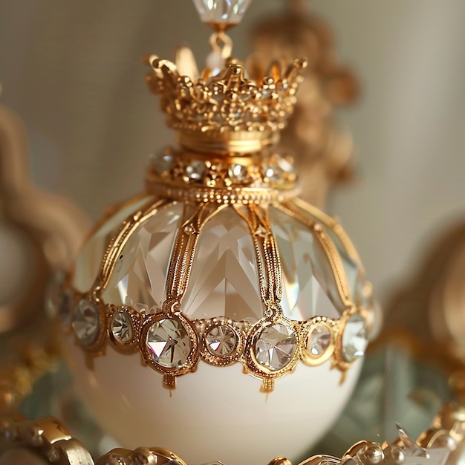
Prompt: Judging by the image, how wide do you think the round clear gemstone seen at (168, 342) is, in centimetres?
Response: 1.0 cm.

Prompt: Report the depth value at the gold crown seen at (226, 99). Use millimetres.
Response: 227 mm.

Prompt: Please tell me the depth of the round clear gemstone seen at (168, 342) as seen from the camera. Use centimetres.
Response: 21.8 cm.

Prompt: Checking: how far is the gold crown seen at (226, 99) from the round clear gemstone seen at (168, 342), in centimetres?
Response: 5.3 cm.

